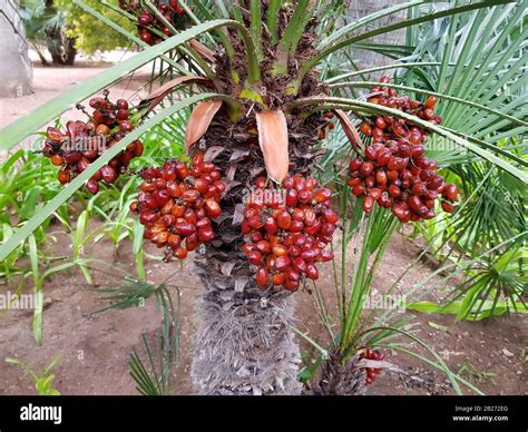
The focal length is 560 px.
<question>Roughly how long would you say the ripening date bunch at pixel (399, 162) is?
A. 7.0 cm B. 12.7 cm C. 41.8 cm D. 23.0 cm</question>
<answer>D</answer>
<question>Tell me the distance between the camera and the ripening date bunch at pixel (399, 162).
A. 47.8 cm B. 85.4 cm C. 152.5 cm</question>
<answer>B</answer>
